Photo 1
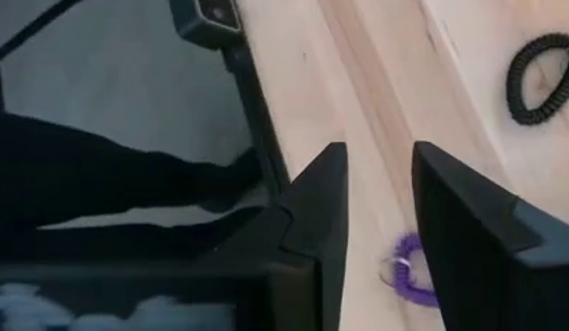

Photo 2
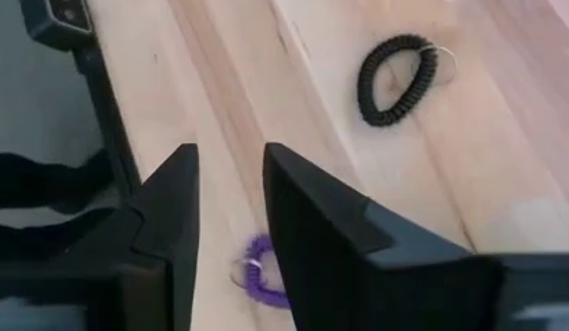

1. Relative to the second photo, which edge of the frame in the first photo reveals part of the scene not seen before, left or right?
Left.
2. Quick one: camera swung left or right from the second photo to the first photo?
Left.
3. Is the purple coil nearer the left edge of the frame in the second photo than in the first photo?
Yes.
